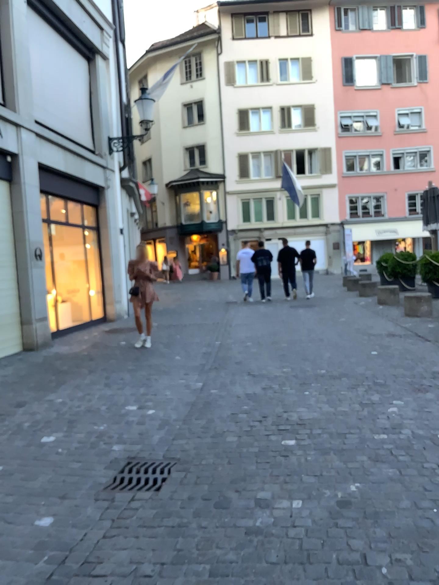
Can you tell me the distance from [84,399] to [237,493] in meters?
2.52

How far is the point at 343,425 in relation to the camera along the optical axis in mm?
3734

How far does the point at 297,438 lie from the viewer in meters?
3.53

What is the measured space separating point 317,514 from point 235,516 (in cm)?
42

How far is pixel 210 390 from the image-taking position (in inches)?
194

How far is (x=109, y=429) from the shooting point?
401 cm

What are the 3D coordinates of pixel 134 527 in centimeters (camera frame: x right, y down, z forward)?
(-42, 123, 249)

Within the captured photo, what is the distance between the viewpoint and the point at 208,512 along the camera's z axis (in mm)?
2588

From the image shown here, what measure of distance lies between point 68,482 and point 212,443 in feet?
3.38

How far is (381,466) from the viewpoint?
2.99 metres

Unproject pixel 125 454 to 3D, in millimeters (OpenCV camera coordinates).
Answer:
(-659, 1199, 3486)

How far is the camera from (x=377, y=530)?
2.30m

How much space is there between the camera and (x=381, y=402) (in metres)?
4.21

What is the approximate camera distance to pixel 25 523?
8.57 ft

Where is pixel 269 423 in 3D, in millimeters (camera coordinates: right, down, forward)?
(408, 1089, 3908)
